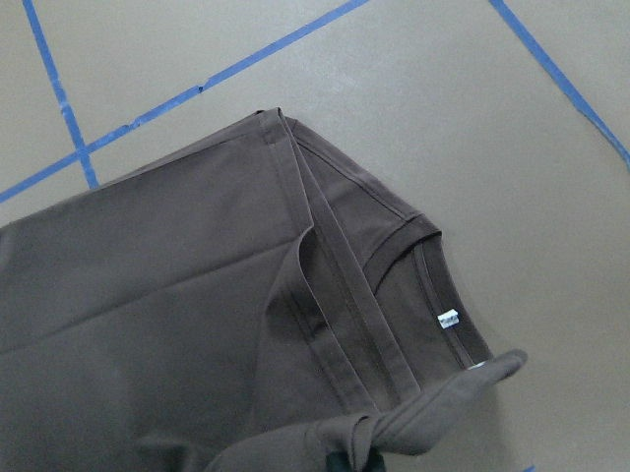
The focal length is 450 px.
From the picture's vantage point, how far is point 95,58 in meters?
0.456

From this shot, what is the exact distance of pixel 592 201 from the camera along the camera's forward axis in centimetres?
34.0

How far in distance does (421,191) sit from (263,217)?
0.130m

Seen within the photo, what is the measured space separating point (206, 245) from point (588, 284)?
29.2 centimetres

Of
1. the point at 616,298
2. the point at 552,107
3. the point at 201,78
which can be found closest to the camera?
the point at 616,298

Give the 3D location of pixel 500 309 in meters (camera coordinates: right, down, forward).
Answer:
(0.133, 0.054, 0.329)

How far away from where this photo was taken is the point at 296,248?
1.195 ft

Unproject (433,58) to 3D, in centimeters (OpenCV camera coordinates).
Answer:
(10.2, -15.3, 39.4)

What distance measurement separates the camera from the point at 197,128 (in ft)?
1.355

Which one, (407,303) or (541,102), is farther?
(541,102)

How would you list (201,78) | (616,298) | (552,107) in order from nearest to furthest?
(616,298) < (552,107) < (201,78)

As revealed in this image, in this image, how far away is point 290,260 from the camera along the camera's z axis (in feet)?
1.190

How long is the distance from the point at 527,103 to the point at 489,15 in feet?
0.302

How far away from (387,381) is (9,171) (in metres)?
0.397

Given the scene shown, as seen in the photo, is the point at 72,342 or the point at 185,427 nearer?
the point at 185,427

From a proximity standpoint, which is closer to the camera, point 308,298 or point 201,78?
point 308,298

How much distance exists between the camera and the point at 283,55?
0.420 meters

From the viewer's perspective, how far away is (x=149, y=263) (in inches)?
15.03

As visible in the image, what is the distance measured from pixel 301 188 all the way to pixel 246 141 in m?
0.069

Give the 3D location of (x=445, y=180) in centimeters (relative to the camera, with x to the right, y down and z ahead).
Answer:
(10.3, -4.3, 36.3)

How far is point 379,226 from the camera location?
0.359m

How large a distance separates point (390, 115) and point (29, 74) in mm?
371

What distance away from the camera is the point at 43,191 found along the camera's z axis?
42.1 cm
